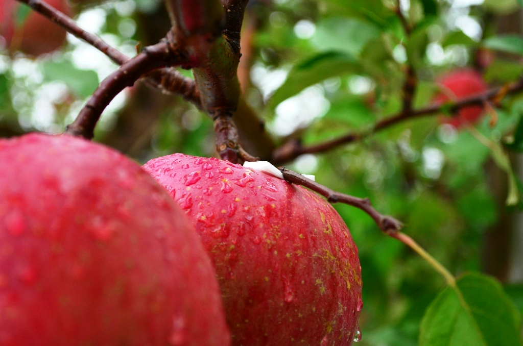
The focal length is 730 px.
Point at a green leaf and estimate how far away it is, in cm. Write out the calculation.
Location: (313, 73)
Edge pixels: (269, 101), (350, 56)
Apparent size = √((350 − 269)² + (101 − 56)²) = 93 px
Real size ≈ 6.7 cm
Depth = focal length × real size ÷ apparent size = 730 × 6.7 ÷ 93 = 52.6 cm
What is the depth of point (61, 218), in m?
0.254
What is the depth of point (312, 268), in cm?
31.4
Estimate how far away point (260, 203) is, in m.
0.316
